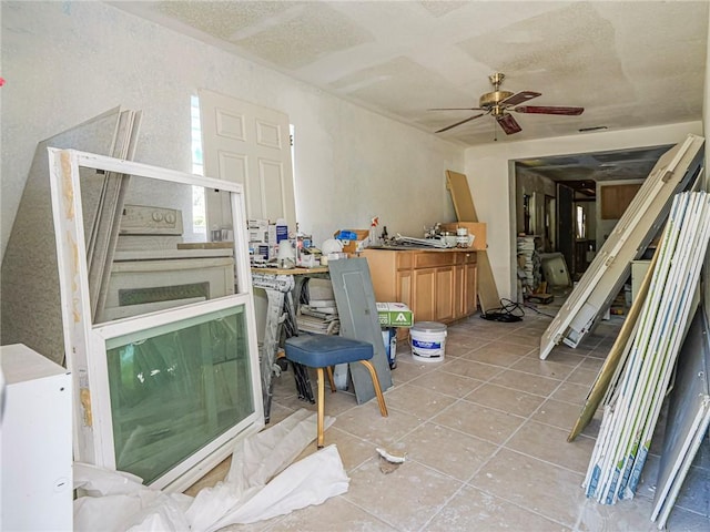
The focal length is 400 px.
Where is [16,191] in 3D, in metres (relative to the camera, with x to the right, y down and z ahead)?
(-1.70, -0.37, 2.02)

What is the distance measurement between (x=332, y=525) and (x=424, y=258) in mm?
2983

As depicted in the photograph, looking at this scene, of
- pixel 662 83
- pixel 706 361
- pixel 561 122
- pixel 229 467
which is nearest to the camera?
pixel 706 361

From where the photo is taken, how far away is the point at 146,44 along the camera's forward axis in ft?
8.21

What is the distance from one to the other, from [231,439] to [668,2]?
11.2 feet

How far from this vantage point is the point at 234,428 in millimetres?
2082

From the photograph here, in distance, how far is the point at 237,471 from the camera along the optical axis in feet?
5.89

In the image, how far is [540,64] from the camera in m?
3.11

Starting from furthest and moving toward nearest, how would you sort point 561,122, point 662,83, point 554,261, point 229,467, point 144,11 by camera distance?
point 554,261 → point 561,122 → point 662,83 → point 144,11 → point 229,467

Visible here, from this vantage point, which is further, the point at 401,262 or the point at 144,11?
the point at 401,262

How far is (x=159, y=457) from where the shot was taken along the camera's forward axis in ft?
5.55

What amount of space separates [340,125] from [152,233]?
2412mm

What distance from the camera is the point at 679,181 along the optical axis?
10.9ft

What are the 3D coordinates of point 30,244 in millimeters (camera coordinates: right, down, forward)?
(-1539, -103, 1912)

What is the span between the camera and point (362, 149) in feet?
13.9

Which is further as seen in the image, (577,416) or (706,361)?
(577,416)

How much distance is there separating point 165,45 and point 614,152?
5.28 m

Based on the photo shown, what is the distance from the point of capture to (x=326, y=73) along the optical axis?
10.9ft

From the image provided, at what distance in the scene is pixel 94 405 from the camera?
1421mm

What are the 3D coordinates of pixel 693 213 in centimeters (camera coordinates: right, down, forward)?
(131, -20, 156)

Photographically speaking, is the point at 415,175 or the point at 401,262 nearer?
the point at 401,262

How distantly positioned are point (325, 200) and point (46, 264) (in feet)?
7.62

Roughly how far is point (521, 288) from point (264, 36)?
5.12 metres
